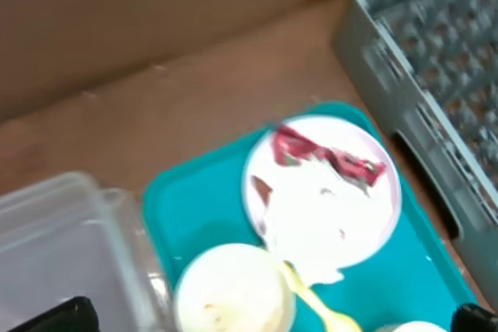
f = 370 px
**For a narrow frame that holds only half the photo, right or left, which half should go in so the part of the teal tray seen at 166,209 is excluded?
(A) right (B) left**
(A) right

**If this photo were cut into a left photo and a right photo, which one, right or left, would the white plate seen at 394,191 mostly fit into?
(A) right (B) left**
(A) right

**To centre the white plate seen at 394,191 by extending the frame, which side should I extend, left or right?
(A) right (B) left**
(A) right

